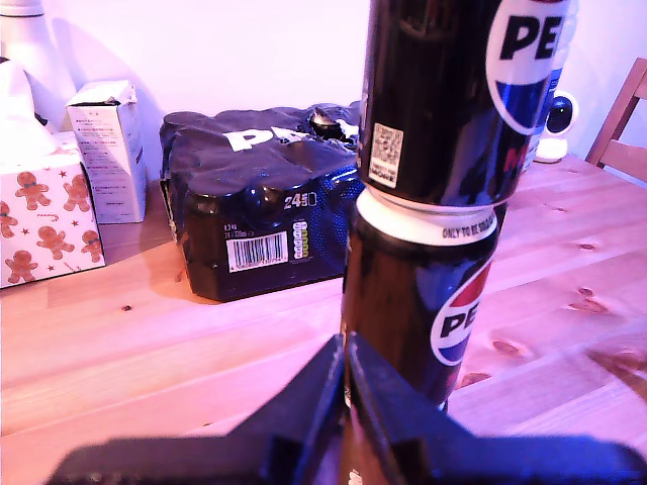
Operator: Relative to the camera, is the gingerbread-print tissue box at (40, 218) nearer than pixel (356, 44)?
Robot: yes
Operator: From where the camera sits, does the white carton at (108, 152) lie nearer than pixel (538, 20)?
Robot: no
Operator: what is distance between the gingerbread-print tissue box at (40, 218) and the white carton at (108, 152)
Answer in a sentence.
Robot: The vector from the gingerbread-print tissue box at (40, 218) to the white carton at (108, 152) has a length of 11.8 centimeters.
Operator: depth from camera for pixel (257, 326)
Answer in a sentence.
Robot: The camera is separated from pixel (257, 326) by 44.0 centimeters.
